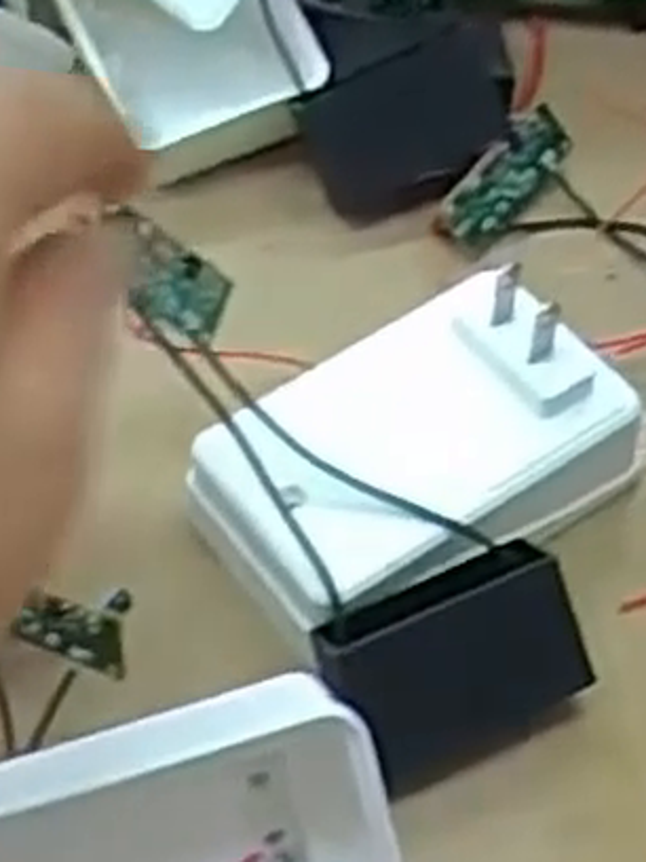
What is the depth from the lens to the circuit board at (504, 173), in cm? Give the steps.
Edges: (554, 114), (450, 238)
Actual span parallel to the image plane ≈ 4.1 cm
Span in the image = sqrt((554 - 450)^2 + (238 - 114)^2) = 162 px
Focal length ≈ 1610 px
Depth = focal length * actual span / span in the image = 1610 * 4.1 / 162 = 40.7 cm
